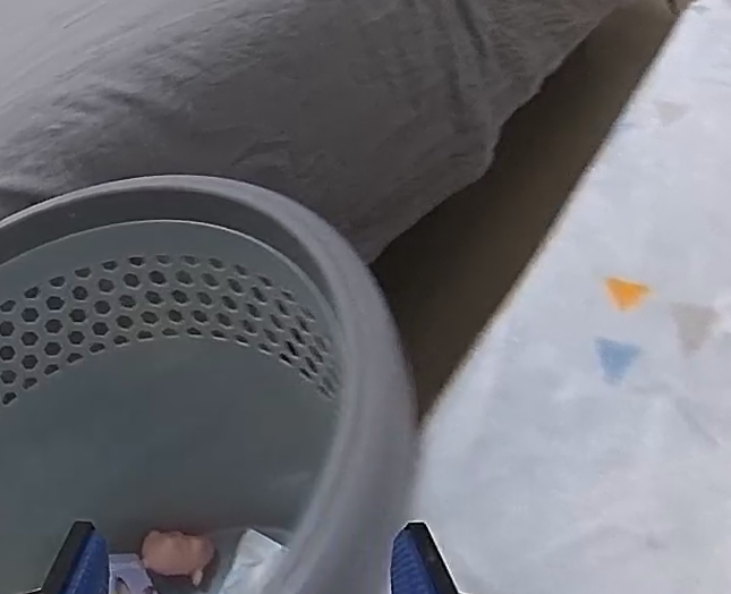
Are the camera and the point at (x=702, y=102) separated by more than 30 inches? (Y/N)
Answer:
N
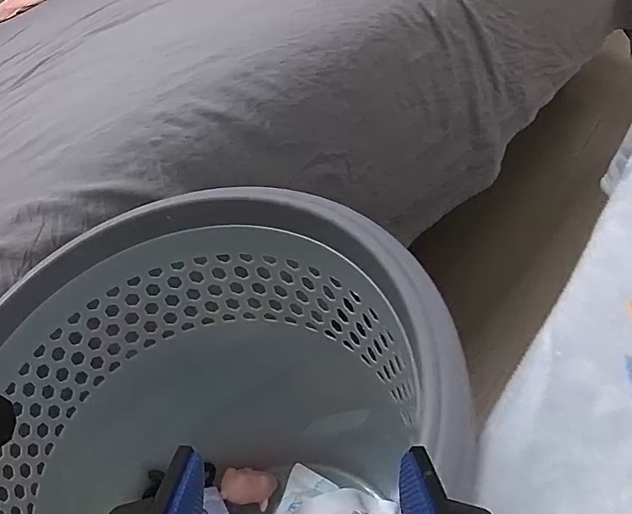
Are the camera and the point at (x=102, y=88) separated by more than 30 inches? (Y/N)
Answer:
N
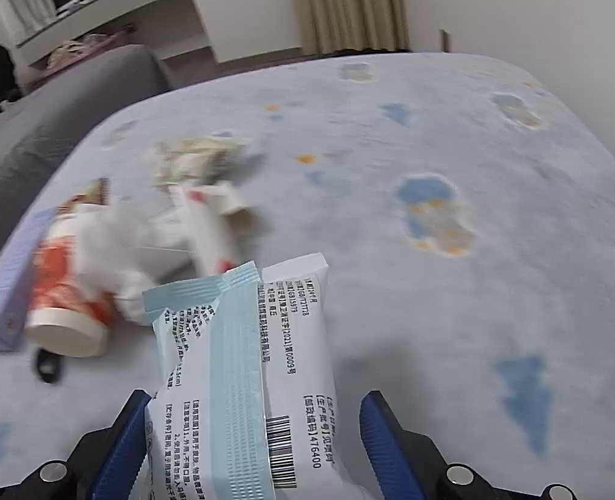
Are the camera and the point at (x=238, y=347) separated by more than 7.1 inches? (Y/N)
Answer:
N
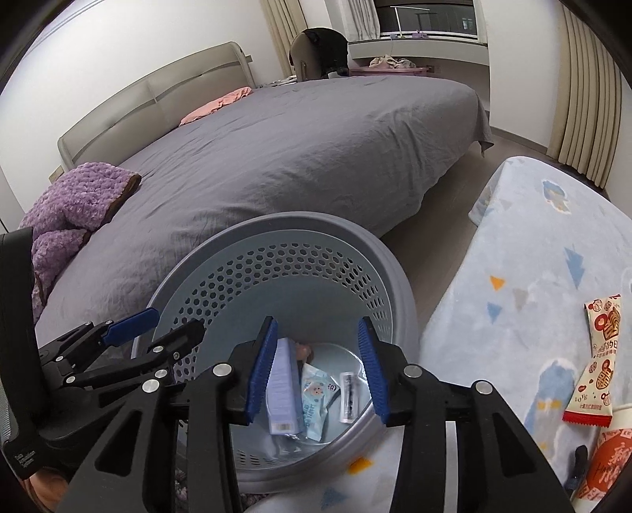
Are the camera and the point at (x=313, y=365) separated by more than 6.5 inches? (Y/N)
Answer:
Y
